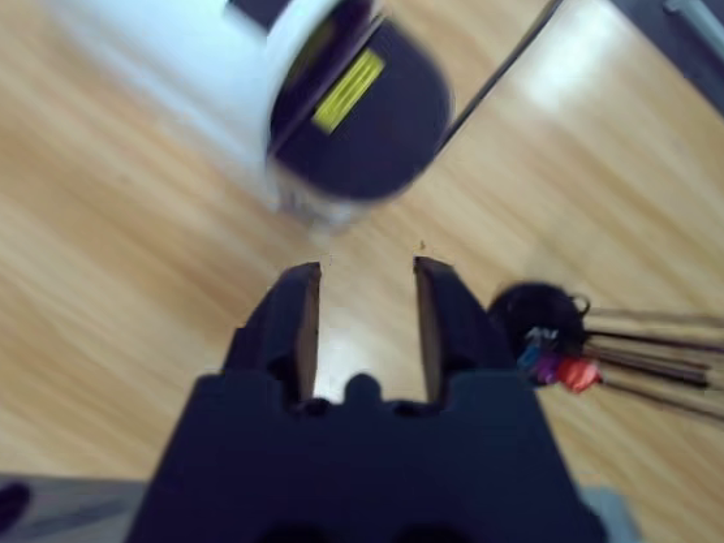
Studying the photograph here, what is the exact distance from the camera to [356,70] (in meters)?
0.207

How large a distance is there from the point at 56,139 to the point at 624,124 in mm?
559

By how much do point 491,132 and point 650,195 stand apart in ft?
0.652

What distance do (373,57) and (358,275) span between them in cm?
20.1

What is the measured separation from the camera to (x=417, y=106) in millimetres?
212

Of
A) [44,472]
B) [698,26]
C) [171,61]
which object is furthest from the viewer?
[698,26]

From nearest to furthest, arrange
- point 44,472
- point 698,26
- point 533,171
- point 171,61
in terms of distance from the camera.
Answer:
point 171,61 < point 44,472 < point 533,171 < point 698,26

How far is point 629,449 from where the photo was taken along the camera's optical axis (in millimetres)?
417

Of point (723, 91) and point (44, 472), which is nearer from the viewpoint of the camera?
point (44, 472)

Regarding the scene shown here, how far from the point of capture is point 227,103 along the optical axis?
0.585 feet

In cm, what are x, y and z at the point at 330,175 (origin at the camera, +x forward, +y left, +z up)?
(20.3, 1.7, 5.0)

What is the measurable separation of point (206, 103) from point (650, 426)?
525 millimetres

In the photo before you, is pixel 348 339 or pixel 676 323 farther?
pixel 676 323

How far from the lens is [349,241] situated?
0.371 metres

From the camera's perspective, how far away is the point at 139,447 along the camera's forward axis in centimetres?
33.2

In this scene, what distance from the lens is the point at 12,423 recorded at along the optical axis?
315mm

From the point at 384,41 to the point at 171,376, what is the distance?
31.0 centimetres

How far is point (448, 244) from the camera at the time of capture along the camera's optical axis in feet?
1.274

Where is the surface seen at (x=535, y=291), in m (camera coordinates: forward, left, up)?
(0.394, -0.177, -0.020)

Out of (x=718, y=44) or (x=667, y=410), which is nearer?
(x=667, y=410)

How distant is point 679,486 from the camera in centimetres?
42.7

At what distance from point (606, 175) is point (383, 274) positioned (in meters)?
0.269

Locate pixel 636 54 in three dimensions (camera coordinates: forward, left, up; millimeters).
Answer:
(433, -305, 243)
